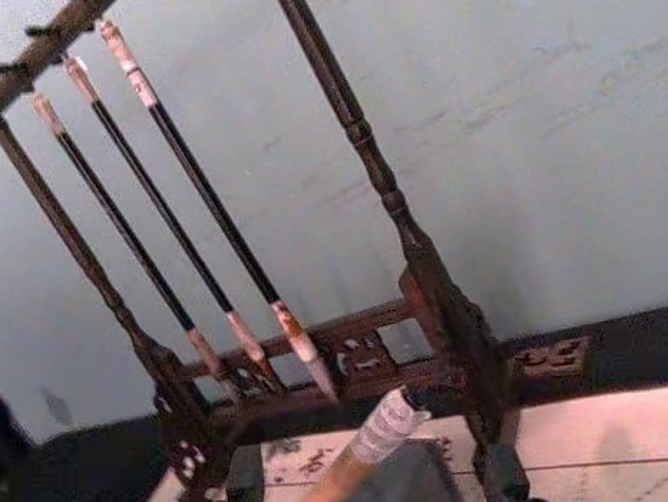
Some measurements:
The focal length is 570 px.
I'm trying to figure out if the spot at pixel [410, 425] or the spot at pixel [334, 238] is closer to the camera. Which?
That would be the spot at pixel [410, 425].
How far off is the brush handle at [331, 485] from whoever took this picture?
Roughly 21.2 cm.
